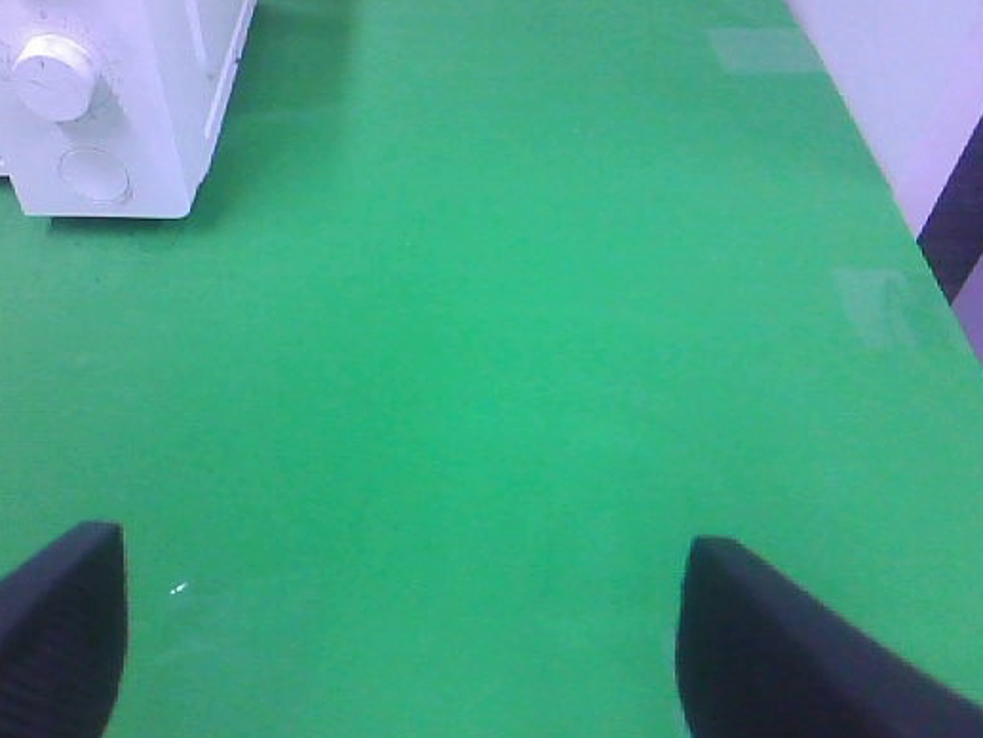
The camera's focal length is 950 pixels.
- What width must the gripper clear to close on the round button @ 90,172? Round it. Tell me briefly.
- Roughly 4 cm.
